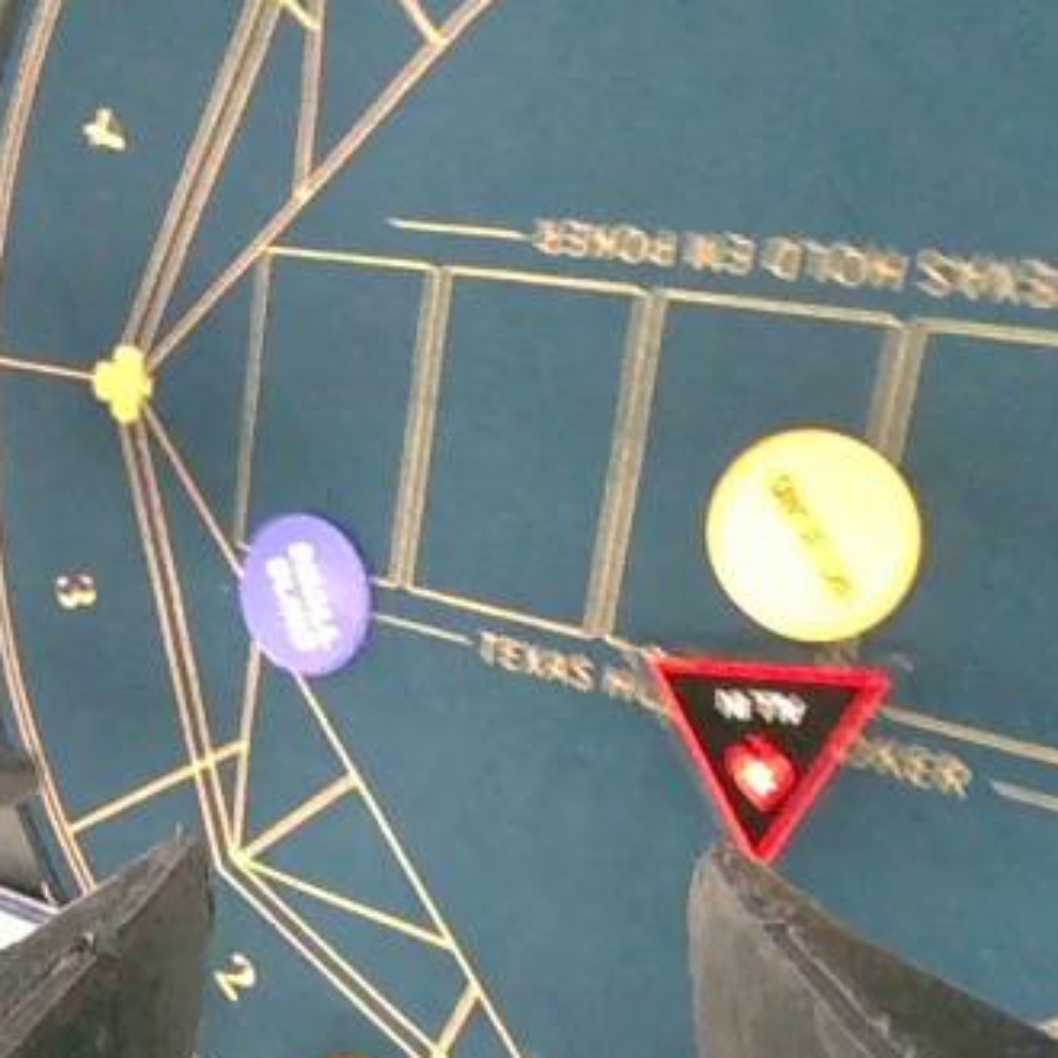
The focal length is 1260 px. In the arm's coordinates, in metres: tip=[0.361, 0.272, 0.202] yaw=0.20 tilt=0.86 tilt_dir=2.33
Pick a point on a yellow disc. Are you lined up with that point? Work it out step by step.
Yellow disc: pixel (815, 517)
Where the gripper would land, going straight down: (845, 686)
Error right in the image ≈ -0.009 m
Error up in the image ≈ 0.040 m
Image right, in the arm's axes = (cos(yaw), sin(yaw)) = (cos(0.20), sin(0.20)) = (0.980, 0.199)
Image up, in the arm's axes = (-sin(yaw), cos(yaw)) = (-0.199, 0.980)
Move = error right · image right + error up · image up = -0.009 · (0.980, 0.199) + 0.040 · (-0.199, 0.980) = (-0.017, 0.037) m
Goal = tip + move = (0.361, 0.272) + (-0.017, 0.037) = (0.344, 0.309) m
Distance to move = √((-0.017)² + 0.037²) = 0.041 m
Lined up (within 0.02 m)? 0.041 ≥ 0.02, so no
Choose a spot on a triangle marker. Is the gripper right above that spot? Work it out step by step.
Triangle marker: pixel (771, 732)
Where the gripper would land, going straight down: (845, 686)
Error right in the image ≈ -0.018 m
Error up in the image ≈ -0.013 m
Image right, in the arm's axes = (cos(yaw), sin(yaw)) = (cos(0.20), sin(0.20)) = (0.980, 0.199)
Image up, in the arm's axes = (-sin(yaw), cos(yaw)) = (-0.199, 0.980)
Move = error right · image right + error up · image up = -0.018 · (0.980, 0.199) + (-0.013) · (-0.199, 0.980) = (-0.015, -0.016) m
Goal = tip + move = (0.361, 0.272) + (-0.015, -0.016) = (0.346, 0.256) m
Distance to move = √((-0.015)² + (-0.016)²) = 0.022 m
Lined up (within 0.02 m)? 0.022 ≥ 0.02, so no
